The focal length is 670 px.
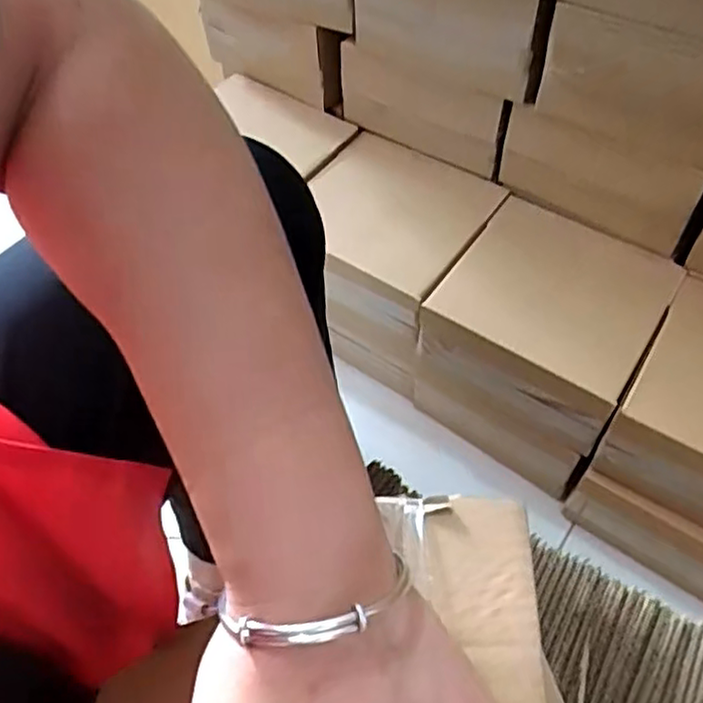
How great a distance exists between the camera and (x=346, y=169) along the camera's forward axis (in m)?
0.762

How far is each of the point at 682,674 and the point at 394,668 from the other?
0.988 ft

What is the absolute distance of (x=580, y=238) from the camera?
26.57 inches

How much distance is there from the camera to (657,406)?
58.5cm

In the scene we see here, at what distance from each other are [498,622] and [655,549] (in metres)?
0.487

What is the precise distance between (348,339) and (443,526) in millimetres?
504

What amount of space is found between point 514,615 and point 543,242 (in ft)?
1.601

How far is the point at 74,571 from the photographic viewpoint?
1.128ft

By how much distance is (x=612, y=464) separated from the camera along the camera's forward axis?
631 mm

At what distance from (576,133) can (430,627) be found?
1.767ft

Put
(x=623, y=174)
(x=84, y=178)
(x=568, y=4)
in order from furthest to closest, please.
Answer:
(x=623, y=174) > (x=568, y=4) > (x=84, y=178)

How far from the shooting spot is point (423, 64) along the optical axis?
673mm

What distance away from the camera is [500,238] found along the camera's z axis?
68.6 centimetres

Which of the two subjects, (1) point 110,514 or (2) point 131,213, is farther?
(1) point 110,514

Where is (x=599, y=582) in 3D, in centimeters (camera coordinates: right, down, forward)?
(17.0, 15.9, 45.8)

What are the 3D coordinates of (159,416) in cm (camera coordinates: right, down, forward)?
(-6.5, 2.2, 22.9)

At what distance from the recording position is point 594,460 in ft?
2.098

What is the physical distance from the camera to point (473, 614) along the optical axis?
26.4cm

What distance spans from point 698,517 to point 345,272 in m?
0.404

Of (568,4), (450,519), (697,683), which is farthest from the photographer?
(568,4)

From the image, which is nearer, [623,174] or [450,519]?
[450,519]

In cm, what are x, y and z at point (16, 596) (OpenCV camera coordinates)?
(-16.3, 11.9, 33.5)

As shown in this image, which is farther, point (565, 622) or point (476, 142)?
point (476, 142)
